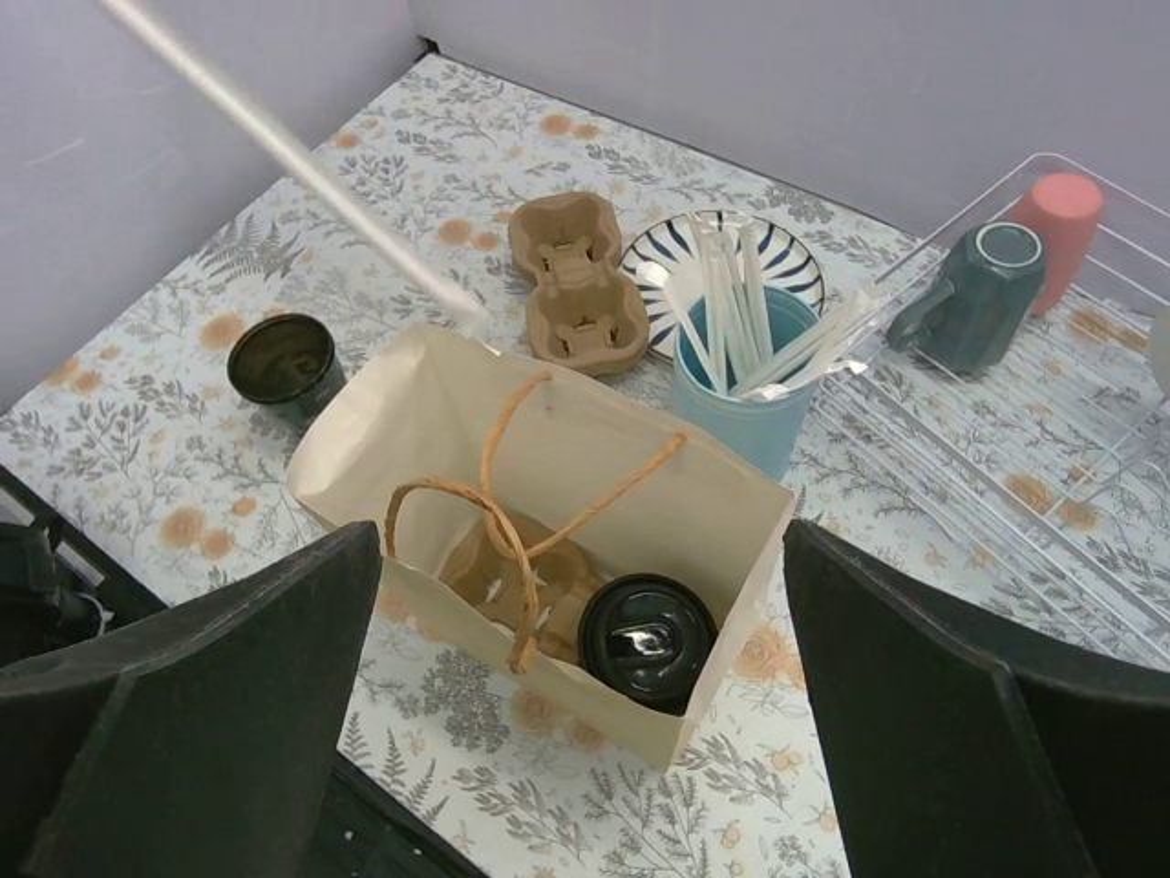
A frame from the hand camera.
Input: How wide does the green mug at (x=964, y=324) measure? I need it in mm. Just the number.
Output: 80
Input: Need the green mug at (x=964, y=324)'s length. I need it in mm. Just the number.
Output: 125
Input: What's the camera's distance to the black-lidded coffee cup at (x=286, y=370)? I need it in mm. Just the number.
Output: 618
